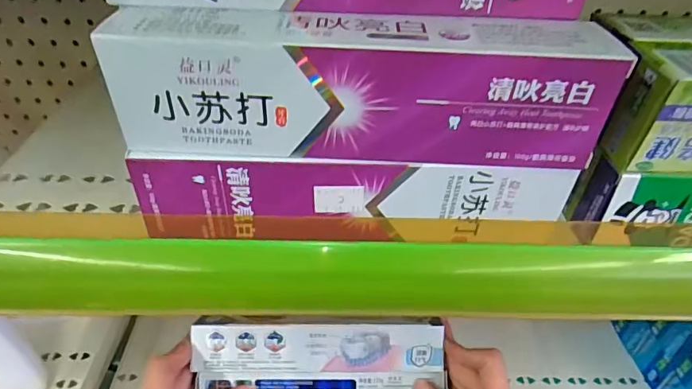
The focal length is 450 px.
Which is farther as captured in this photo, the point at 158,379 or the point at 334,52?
the point at 158,379

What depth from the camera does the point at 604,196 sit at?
22.0 cm

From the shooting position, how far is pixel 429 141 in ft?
0.623

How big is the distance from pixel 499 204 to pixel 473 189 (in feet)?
0.054

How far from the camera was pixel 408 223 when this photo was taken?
222 millimetres

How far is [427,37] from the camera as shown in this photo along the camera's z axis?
0.176m

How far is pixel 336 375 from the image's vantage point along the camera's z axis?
14.63 inches

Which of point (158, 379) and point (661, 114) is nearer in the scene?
point (661, 114)

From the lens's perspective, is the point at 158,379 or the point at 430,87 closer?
the point at 430,87

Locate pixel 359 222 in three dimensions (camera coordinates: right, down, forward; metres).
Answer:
(0.007, 0.014, 0.220)

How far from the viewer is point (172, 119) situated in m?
0.187

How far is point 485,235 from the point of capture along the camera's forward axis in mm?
228

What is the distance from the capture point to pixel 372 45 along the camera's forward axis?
17.1 centimetres

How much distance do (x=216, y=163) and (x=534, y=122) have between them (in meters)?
0.135

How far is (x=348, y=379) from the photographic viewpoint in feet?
1.218

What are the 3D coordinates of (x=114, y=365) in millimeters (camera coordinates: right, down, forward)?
(-220, 162, 425)

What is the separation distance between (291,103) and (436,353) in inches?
10.26

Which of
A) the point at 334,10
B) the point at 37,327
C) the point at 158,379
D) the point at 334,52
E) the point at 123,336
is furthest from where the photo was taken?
the point at 123,336

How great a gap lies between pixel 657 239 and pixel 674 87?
0.088m

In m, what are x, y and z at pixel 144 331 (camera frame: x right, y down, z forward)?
(-0.205, 0.139, 0.457)

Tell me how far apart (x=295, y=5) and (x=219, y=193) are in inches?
3.50

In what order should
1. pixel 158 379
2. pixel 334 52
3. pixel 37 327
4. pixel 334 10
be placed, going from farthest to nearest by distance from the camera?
1. pixel 37 327
2. pixel 158 379
3. pixel 334 10
4. pixel 334 52

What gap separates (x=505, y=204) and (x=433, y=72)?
7.8 cm
